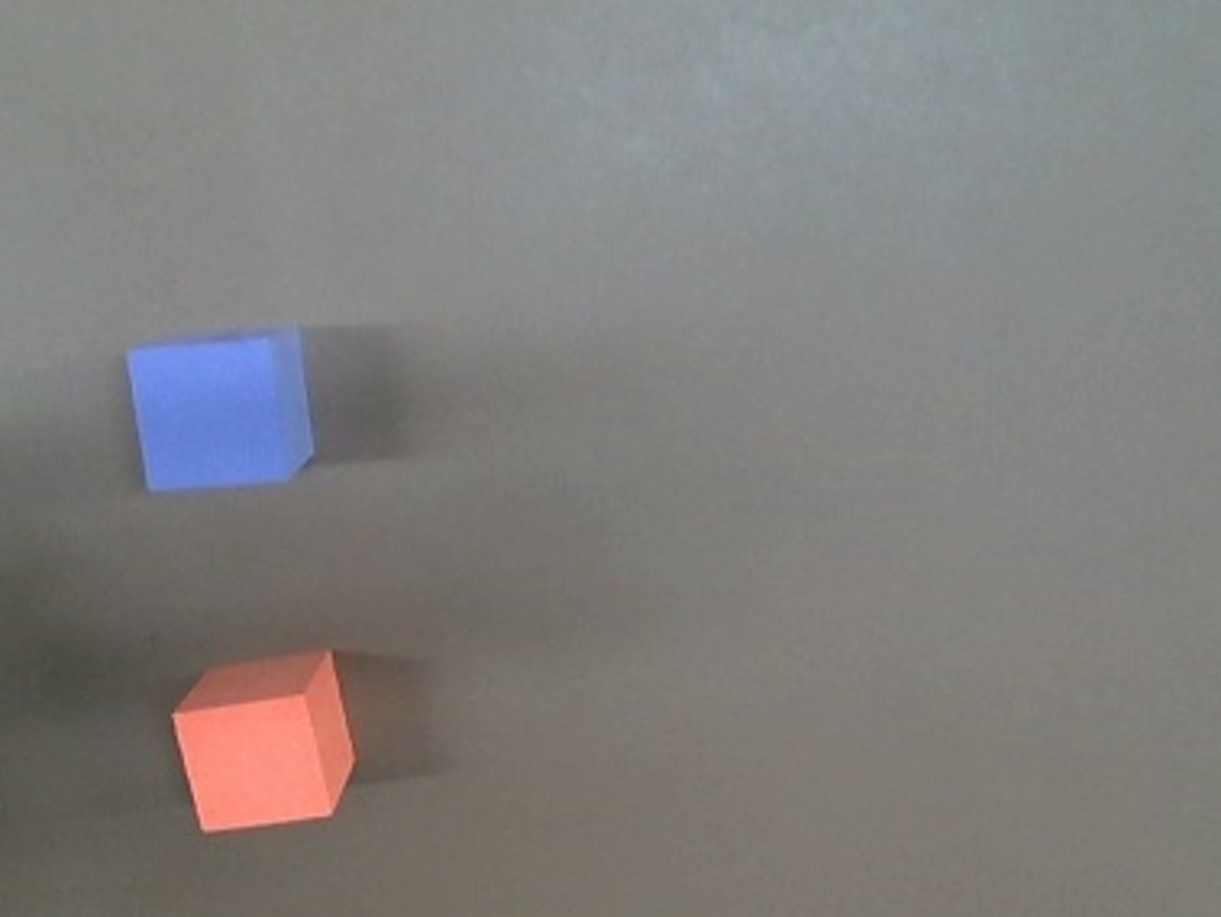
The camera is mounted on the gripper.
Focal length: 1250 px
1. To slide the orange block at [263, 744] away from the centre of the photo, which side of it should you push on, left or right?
right
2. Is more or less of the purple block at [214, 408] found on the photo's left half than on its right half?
more
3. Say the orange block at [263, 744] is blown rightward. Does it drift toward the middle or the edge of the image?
the middle
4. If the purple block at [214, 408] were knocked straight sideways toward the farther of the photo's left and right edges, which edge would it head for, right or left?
right
